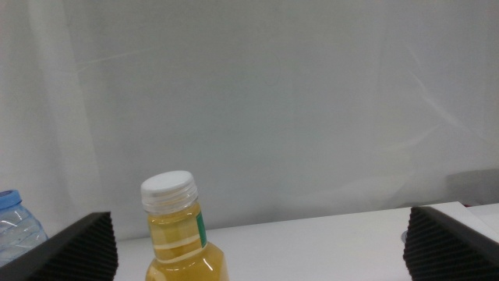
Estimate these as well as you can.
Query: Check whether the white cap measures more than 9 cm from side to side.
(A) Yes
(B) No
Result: B
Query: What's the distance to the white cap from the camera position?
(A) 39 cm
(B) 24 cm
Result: B
